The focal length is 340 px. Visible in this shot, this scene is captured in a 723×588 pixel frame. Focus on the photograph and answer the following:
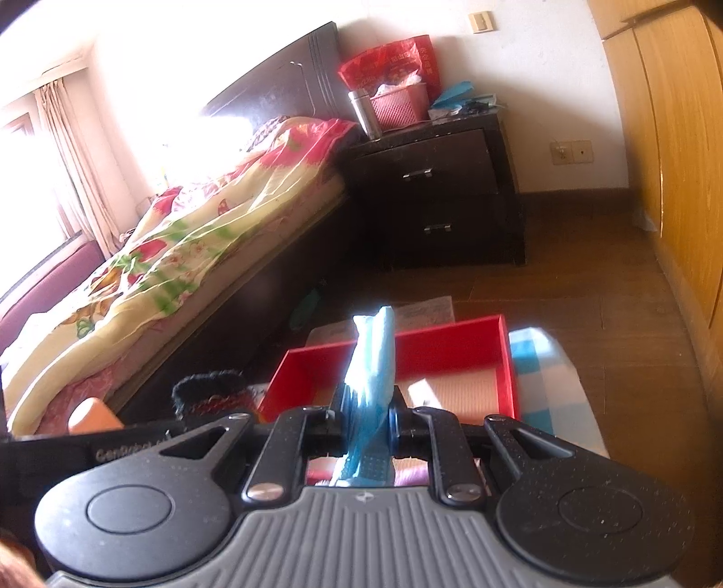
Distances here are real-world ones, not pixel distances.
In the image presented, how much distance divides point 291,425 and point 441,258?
1075 millimetres

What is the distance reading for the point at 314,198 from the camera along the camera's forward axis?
0.96 metres

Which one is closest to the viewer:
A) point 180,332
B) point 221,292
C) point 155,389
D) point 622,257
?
point 155,389

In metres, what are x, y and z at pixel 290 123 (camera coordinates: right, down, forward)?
(-0.287, -0.750, 1.149)

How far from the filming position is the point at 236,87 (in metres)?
1.31

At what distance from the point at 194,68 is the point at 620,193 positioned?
88.60 inches

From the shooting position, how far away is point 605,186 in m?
0.96

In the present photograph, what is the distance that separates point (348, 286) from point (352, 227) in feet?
0.77

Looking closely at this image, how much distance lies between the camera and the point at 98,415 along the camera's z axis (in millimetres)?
267

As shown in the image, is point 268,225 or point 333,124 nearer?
point 268,225

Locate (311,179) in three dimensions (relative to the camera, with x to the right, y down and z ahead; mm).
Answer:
(-152, -394, 923)

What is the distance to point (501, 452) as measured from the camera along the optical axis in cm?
7.1

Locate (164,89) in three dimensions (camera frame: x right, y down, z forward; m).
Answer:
(-1.338, -1.510, 1.588)

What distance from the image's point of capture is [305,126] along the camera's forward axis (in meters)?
1.10

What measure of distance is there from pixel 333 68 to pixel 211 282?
981mm

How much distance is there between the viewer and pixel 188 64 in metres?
1.40

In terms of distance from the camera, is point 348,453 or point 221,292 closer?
point 348,453

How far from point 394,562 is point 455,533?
0.01 meters

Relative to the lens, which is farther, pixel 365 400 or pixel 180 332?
pixel 180 332

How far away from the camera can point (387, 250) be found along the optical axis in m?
1.18

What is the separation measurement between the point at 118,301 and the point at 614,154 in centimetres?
153.8

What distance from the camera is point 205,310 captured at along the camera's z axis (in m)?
0.69

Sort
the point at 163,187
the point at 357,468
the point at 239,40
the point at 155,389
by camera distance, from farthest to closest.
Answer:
the point at 163,187 → the point at 239,40 → the point at 155,389 → the point at 357,468
